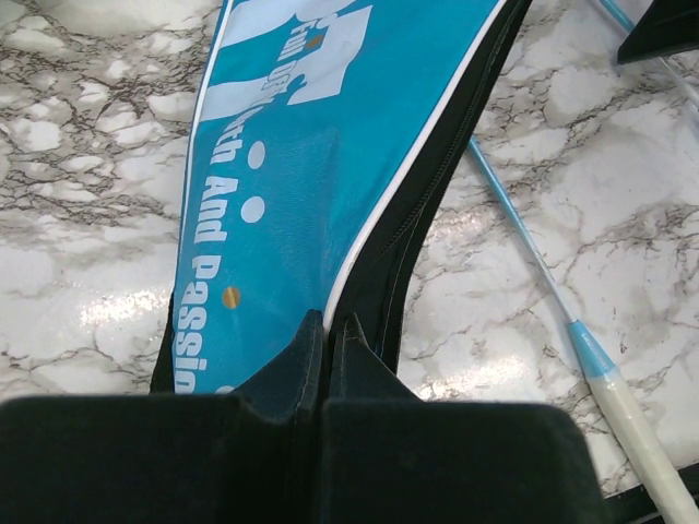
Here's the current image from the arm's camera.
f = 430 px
Between the point at (8,314) and the cover near (284,164), the greater distance from the camera belongs to the point at (8,314).
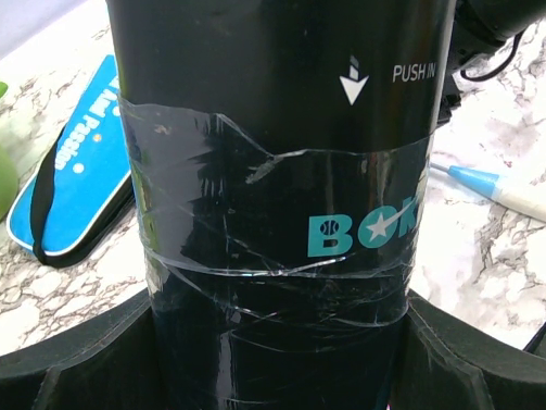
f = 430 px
Between the point at (330,305) and the point at (468,22), the greater distance from the camera belongs to the point at (468,22).
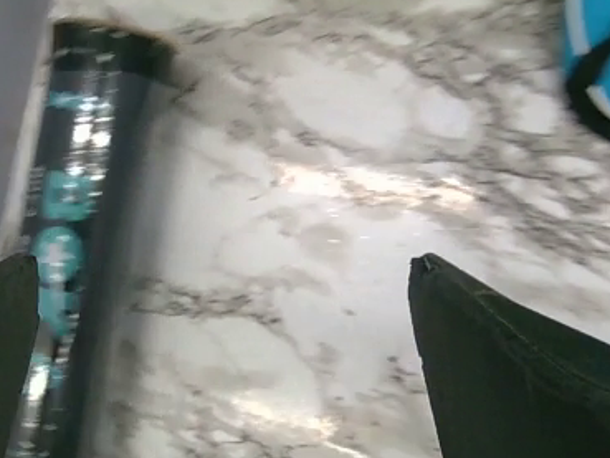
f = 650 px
Between the point at (70,336) and the point at (428,298), the greater distance from the camera belongs to the point at (70,336).
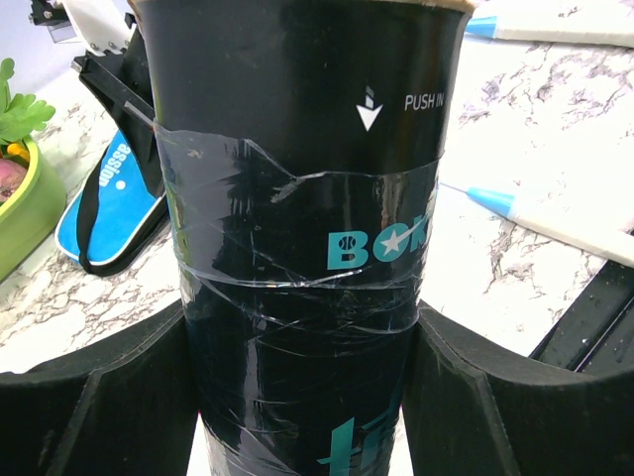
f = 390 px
Between the point at (380,167) and the point at (561,178), the greater distance from the camera belongs to the point at (561,178).
